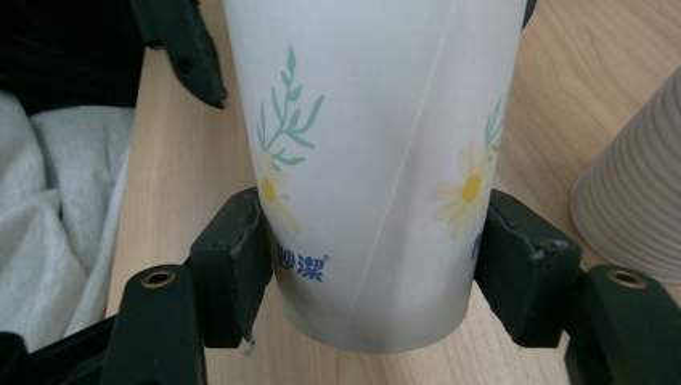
- Checking: how far is the spot at [607, 100] from my camera right now (centimetres)? Roughly is fine.
- 23 cm
- What is the Euclidean distance between the spot at [652, 255] and the spot at [489, 260] (centimetres)? Roughly is fine.
- 12 cm
- Who is nearer to the camera, the spot at [482, 257] or the spot at [652, 255]?
- the spot at [482, 257]
- Need depth of the spot at [489, 260] from the camera. Measure in centimetres. Roughly is fine.
- 8 cm
- Estimate depth: the spot at [566, 267]. Measure in centimetres. Roughly is fine.
- 7 cm
- Distance from the spot at [638, 81] to the spot at [482, 257] (centimetres)? Roughly is fine.
- 24 cm
- Compute the depth of the spot at [106, 71] in camera coordinates. Measure in centimetres. Roughly is fine.
- 31 cm
